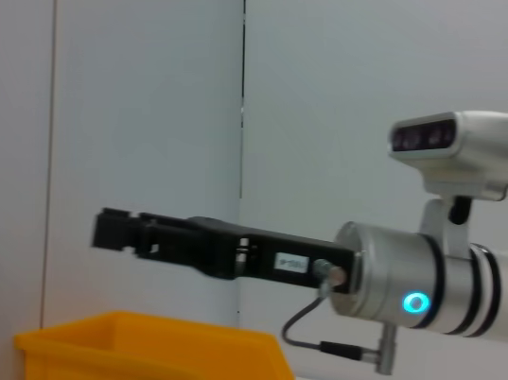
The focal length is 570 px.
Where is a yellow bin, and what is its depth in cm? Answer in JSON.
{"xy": [141, 349], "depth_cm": 57.6}
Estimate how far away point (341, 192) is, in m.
0.811
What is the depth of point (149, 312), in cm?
67.3
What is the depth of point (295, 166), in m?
0.846
